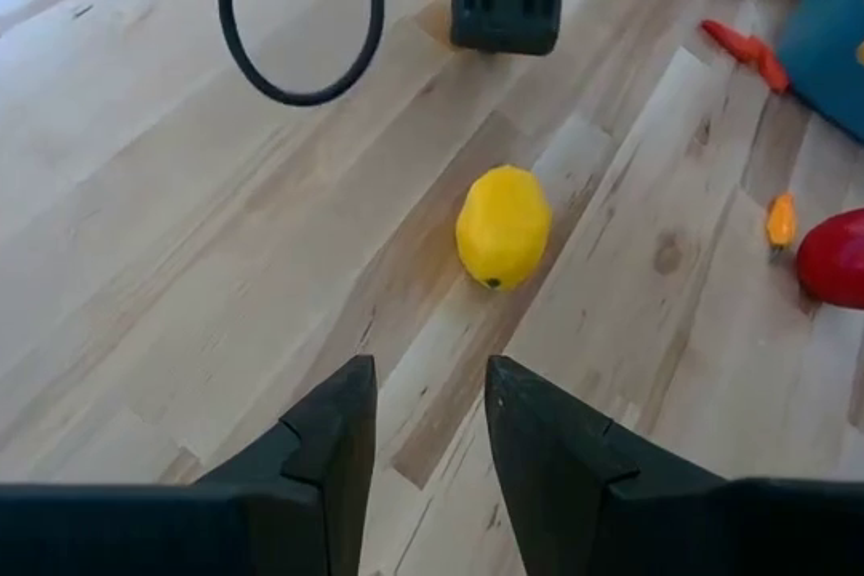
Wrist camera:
Prompt: How far am I from the lemon @ (504, 218), measured at the fingertips? (Unit: cm) Round it.
Response: 16 cm.

Prompt: What's the along-axis gap between the gripper tips and the red fruit @ (850, 247)? (Unit: cm) Round it.
Response: 22 cm.

Prompt: The red fruit @ (850, 247) is on the left or the right of the end effector?
Response: Right.

